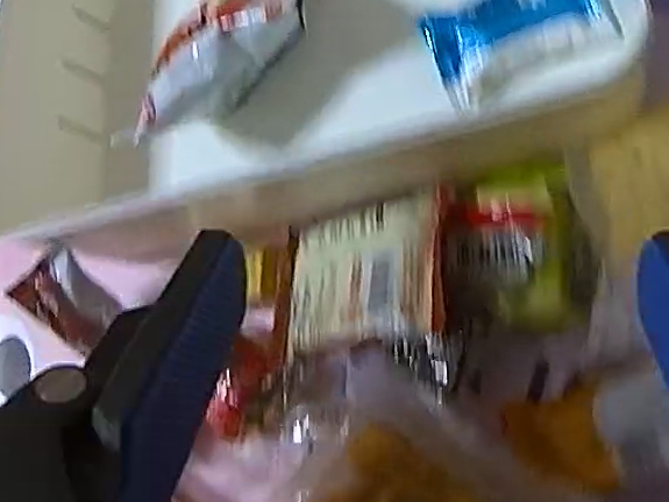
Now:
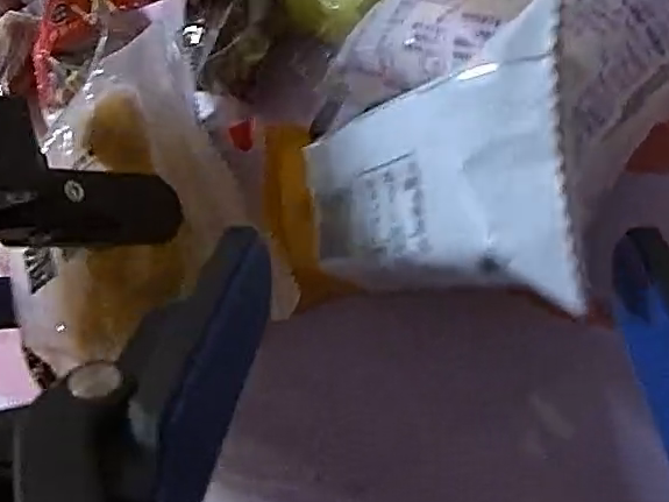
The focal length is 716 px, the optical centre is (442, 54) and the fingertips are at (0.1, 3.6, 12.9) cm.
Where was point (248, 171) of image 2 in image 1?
[514, 443]
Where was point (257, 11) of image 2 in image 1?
[476, 327]
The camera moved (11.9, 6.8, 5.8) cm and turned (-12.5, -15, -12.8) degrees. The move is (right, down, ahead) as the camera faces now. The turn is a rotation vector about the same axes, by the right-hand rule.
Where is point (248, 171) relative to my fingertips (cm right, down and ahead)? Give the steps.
Same point in image 1: (514, 443)
Lens distortion: significant, but it mostly cancels in the depth
Without the rotation = (514, 443) rotated by (12.5, 15, 12.8) degrees = (626, 298)
Disparity in x = 626 − 248 = 378 px
Pixels from centre = 626 − 442 = 184 px
Depth = (focal length × move right − pixels from centre × move ahead) / disparity = (716 × 11.9 − 184 × 5.8) / 378 = (8520.4 − 1067.2) / 378 = 7453.2 / 378 = 19.7 cm
Right of the camera ≈ -5.5 cm
Down from the camera ≈ 3.3 cm
Offset = (right, down, depth) − fingertips = (-5.5, 3.3, 19.7) − (0.1, 3.6, 12.9) = (-5.6, -0.3, 6.8) cm
Would closing now pinch that exact spot? no
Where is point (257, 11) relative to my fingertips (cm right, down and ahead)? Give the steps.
Same point in image 1: (476, 327)
Lens distortion: significant, but it mostly cancels in the depth
Without the rotation = (476, 327) rotated by (12.5, 15, 12.8) degrees = (618, 188)
Disparity in x = 618 − 257 = 361 px
Pixels from centre = 618 − 442 = 176 px
Depth = (focal length × move right − pixels from centre × move ahead) / disparity = (716 × 11.9 − 176 × 5.8) / 361 = (8520.4 − 1020.8) / 361 = 7499.6 / 361 = 20.8 cm
Right of the camera = (x − centre x) × depth / focal length = (257 − 442) × 20.8 / 716 = -5.4 cm
Down from the camera = (y − centre y) × depth / focal length = (11 − 54) × 20.8 / 716 = -1.2 cm
Offset = (right, down, depth) − fingertips = (-5.4, -1.2, 20.8) − (0.1, 3.6, 12.9) = (-5.5, -4.8, 7.9) cm
Would closing now pinch that exact spot? no
